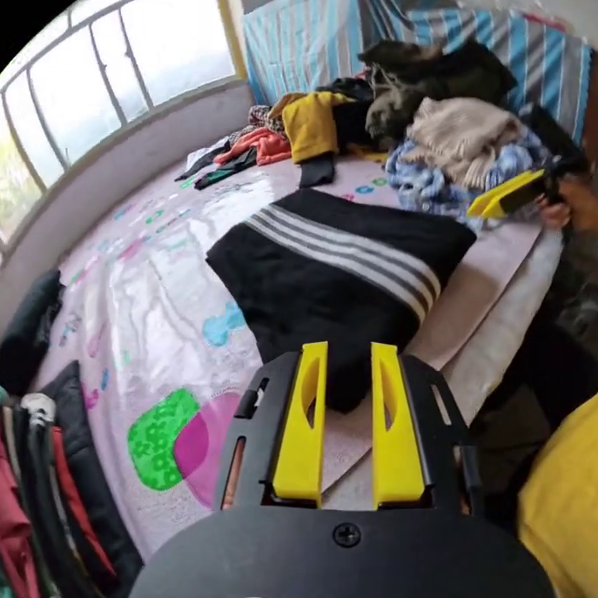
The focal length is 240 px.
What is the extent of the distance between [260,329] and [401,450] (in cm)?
24.3

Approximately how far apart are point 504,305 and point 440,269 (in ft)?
0.360

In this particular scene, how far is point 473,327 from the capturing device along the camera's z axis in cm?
23.0

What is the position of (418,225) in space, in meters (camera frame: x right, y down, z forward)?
(0.143, -0.097, 0.278)

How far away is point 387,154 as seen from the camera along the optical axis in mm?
620

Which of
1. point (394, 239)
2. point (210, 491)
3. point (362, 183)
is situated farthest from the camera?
point (362, 183)

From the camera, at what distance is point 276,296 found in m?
0.292

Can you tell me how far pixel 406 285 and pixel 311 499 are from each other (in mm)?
217

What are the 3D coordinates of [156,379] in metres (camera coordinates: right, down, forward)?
(-0.212, 0.104, 0.316)

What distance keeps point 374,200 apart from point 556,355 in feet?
1.657

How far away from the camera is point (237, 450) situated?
70 millimetres

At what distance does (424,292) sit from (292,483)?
22.3cm

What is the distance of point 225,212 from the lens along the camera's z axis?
60.9cm

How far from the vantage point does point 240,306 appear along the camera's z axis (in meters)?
0.316

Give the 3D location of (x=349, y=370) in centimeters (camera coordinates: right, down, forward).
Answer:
(4.4, 6.3, 20.7)

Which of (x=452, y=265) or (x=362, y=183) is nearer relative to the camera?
(x=452, y=265)

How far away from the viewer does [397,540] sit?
0.032 metres

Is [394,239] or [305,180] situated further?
[305,180]

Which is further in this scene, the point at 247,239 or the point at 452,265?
the point at 247,239

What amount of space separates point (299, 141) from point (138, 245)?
56.7 centimetres

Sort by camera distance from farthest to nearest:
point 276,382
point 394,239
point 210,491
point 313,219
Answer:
point 313,219 → point 394,239 → point 210,491 → point 276,382

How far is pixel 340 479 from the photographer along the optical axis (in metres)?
0.176

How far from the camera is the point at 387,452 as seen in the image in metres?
0.061
